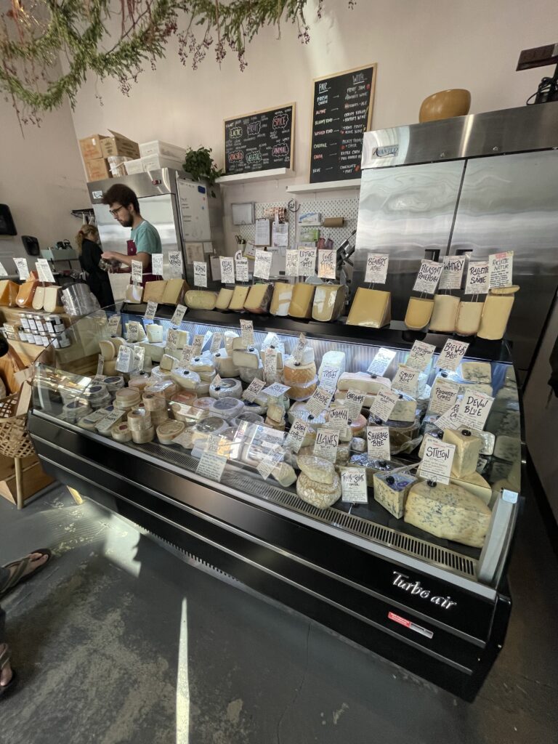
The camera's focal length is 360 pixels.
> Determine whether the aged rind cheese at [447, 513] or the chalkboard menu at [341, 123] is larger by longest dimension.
The chalkboard menu, at its longest.
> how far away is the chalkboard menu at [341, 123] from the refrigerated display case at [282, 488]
My estimate is 2636 mm.
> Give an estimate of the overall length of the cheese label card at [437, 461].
Around 105 mm long.
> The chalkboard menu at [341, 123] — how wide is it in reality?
About 402 mm, judging by the image.
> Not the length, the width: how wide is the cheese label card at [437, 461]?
roughly 73 mm
